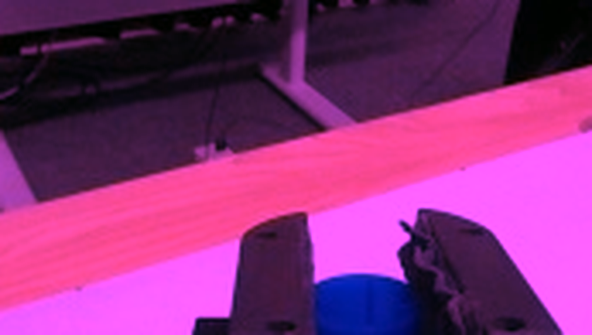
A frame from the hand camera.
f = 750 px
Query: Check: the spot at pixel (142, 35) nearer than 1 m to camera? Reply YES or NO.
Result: NO
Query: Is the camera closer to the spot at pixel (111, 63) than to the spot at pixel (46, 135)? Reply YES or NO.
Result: NO
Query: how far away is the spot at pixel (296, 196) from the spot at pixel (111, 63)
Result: 1.79 m
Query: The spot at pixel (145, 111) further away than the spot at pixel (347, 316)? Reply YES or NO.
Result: YES
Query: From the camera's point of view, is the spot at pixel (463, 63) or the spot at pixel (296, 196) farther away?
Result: the spot at pixel (463, 63)
